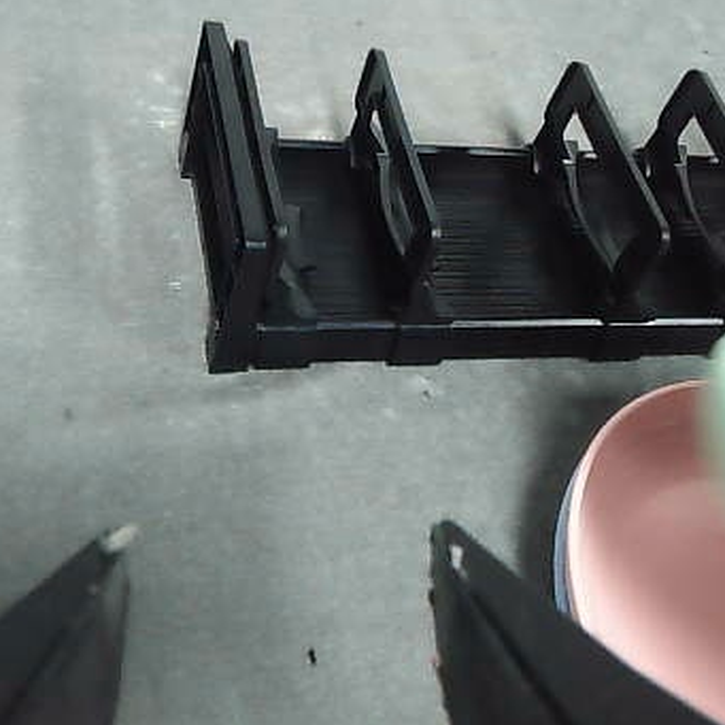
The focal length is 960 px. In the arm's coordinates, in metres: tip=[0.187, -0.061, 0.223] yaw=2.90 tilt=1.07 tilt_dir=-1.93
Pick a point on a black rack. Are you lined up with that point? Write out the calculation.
Black rack: at (543, 251)
Spot straight below the gripper: below the picture
Gap right in the picture ≈ 0.160 m
Gap up in the picture ≈ 0.257 m
Picture right, in the arm's axes = (cos(yaw), sin(yaw)) = (cos(2.90), sin(2.90)) = (-0.971, 0.239)
Picture up, in the arm's axes = (-sin(yaw), cos(yaw)) = (-0.239, -0.971)
Move = gap right * picture right + gap up * picture up = 0.160 * (-0.971, 0.239) + 0.257 * (-0.239, -0.971) = (-0.217, -0.211) m
Target = tip + move = (0.187, -0.061) + (-0.217, -0.211) = (-0.030, -0.272) m
Distance to move = sqrt((-0.217)^2 + (-0.211)^2) = 0.303 m
Lined up (within 0.02 m)? 0.303 >= 0.02, so no
